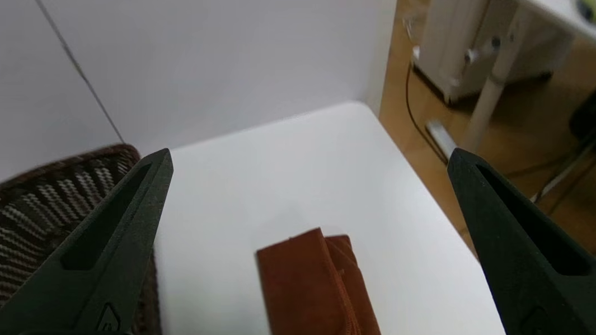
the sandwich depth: Sandwich not found
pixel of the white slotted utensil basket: Not in the image
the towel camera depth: 15.2 in
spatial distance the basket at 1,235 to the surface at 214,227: 10.2 in
